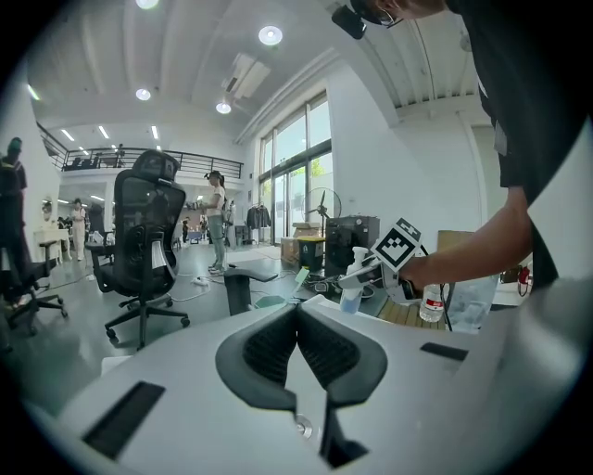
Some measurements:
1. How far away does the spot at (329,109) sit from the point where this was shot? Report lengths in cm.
263.2 centimetres.
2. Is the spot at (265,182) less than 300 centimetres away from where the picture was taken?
No.
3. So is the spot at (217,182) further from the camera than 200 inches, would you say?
No.
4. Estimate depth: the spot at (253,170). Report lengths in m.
5.532 metres.
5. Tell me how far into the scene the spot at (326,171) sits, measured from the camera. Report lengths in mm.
3279 millimetres.
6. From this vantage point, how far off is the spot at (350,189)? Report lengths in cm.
251.8 centimetres.
